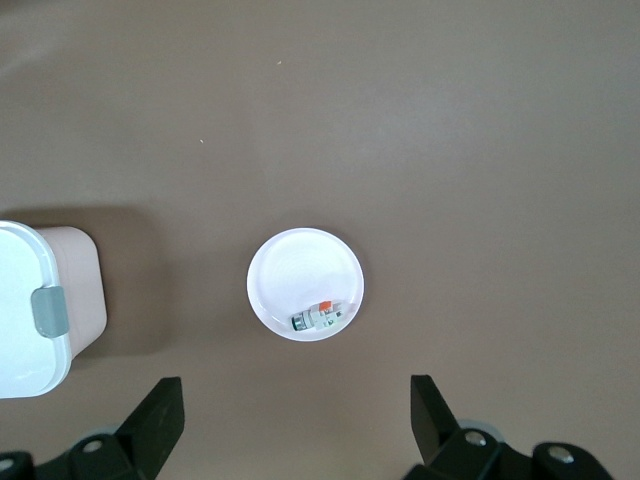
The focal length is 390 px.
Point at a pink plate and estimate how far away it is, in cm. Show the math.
Position in the image: (300, 269)
Edges: (247, 285), (364, 285)
Size in the image = 364 - 247 = 117 px
Physical size: about 18.4 cm
Distance = focal length * physical size / size in the image = 390 * 18.4 / 117 = 61.3 cm
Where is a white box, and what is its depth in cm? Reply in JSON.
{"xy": [18, 299], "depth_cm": 49.0}
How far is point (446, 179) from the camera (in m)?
0.59
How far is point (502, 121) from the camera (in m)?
0.57
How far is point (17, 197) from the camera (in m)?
0.62
